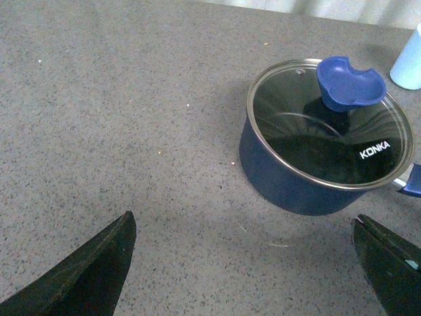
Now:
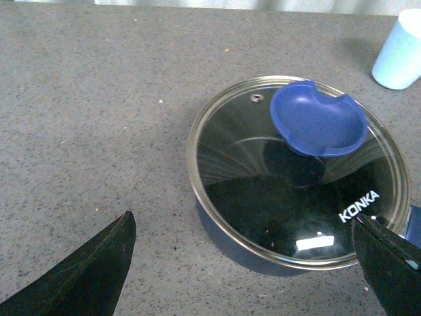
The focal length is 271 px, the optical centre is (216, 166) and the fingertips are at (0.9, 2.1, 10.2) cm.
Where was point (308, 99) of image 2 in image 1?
[343, 69]
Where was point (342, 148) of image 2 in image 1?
[366, 100]
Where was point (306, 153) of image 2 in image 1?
[340, 103]
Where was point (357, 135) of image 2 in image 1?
[378, 94]
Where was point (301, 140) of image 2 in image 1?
[337, 94]
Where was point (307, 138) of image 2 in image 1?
[341, 94]
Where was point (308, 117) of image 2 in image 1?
[343, 81]
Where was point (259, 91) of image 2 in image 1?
[300, 69]
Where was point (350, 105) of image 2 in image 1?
[374, 75]
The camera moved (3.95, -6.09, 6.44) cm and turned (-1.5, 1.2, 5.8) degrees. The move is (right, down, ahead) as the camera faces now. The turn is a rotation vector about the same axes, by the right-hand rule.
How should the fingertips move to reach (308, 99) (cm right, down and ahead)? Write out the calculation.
In image 1: (343, 69)
Lens distortion: small
Corrected for the turn = (343, 69) rotated by (1.5, -1.2, -5.8) degrees = (327, 50)
Parallax in y = 50 - 99 = -49 px
Pixels from centre = 50 - 166 = -116 px
Depth = (focal length × move down - pixels from centre × move ahead) / parallax = (271 × (-6.09) - (-116) × 6.44) / (-49) = (-1650.39 - (-747.04)) / (-49) = -903.35 / (-49) = 18.4 cm
Right of the camera = (x - centre x) × depth / focal length = (308 - 216) × 18.4 / 271 = 6.2 cm
Down from the camera = (y - centre y) × depth / focal length = (99 - 166) × 18.4 / 271 = -4.5 cm
Offset = (right, down, depth) - fingertips = (6.2, -4.5, 18.4) - (0.9, 2.1, 10.2) = (5.3, -6.6, 8.2) cm
Between the fingers? no
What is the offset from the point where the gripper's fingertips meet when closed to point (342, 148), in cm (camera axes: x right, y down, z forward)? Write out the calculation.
In image 1: (366, 100)
Lens distortion: small
Corrected for the turn = (366, 100) rotated by (1.5, -1.2, -5.8) degrees = (352, 79)
Parallax in y = 79 - 148 = -69 px
Pixels from centre = 79 - 166 = -87 px
Depth = (focal length × move down - pixels from centre × move ahead) / parallax = (271 × (-6.09) - (-87) × 6.44) / (-69) = (-1650.39 - (-560.28)) / (-69) = -1090.11 / (-69) = 15.8 cm
Right of the camera = (x - centre x) × depth / focal length = (342 - 216) × 15.8 / 271 = 7.3 cm
Down from the camera = (y - centre y) × depth / focal length = (148 - 166) × 15.8 / 271 = -1.0 cm
Offset = (right, down, depth) - fingertips = (7.3, -1.0, 15.8) - (0.9, 2.1, 10.2) = (6.4, -3.1, 5.6) cm
Between the fingers? no
